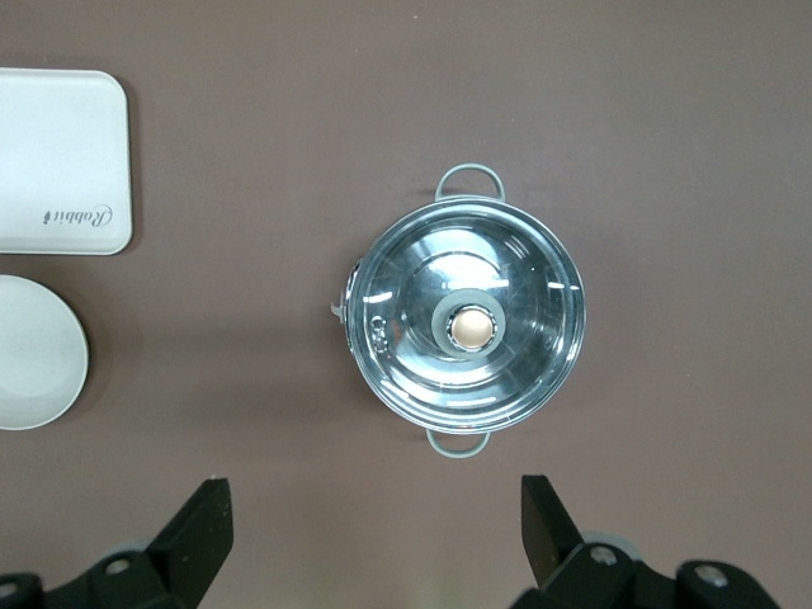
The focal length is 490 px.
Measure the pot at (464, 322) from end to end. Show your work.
Real size ≈ 23.9 cm
Edge pixels: (379, 398), (552, 235)
Size in the image = √((552 − 379)² + (398 − 235)²) = 238 px
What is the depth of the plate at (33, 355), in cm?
62.8
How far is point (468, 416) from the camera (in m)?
0.520
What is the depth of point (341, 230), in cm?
61.7
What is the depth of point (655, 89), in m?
0.596
